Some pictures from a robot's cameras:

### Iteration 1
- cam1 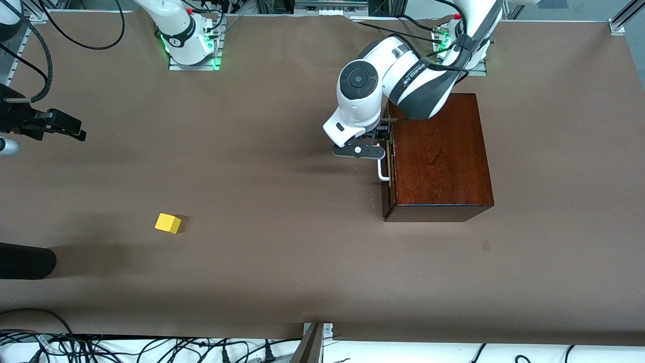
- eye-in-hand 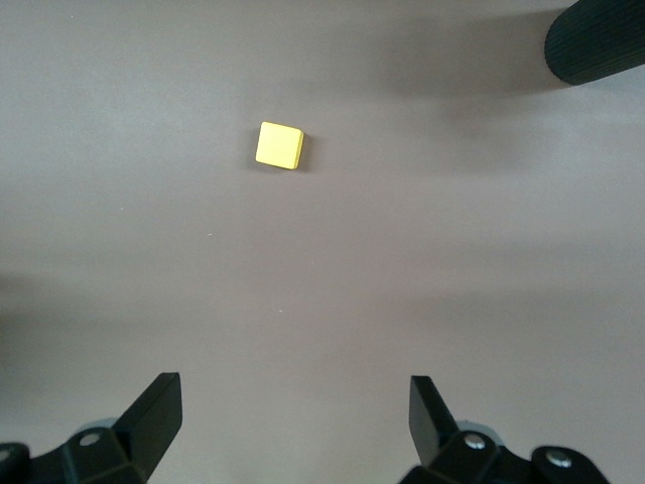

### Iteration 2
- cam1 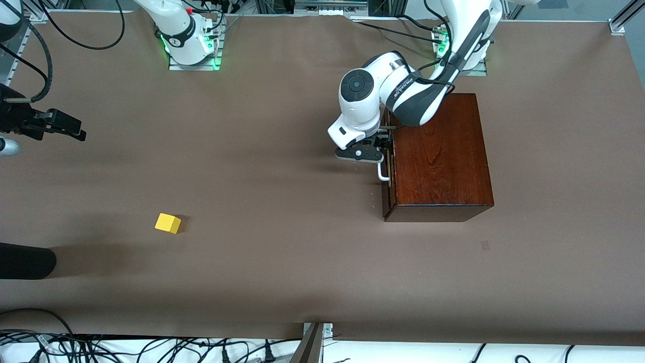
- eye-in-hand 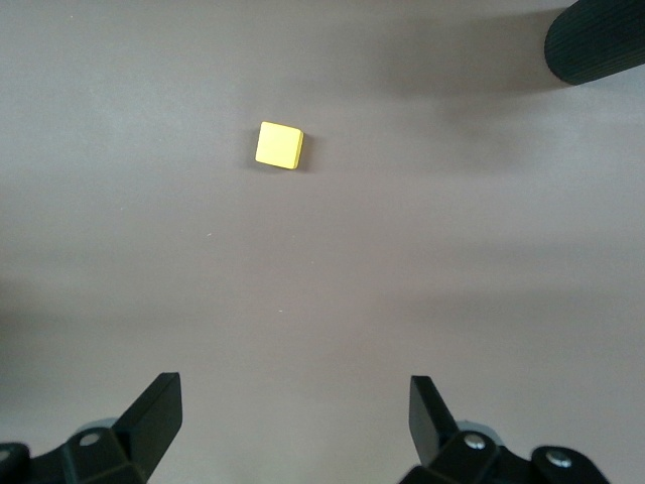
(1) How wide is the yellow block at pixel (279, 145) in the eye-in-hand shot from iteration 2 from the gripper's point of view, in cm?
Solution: 6
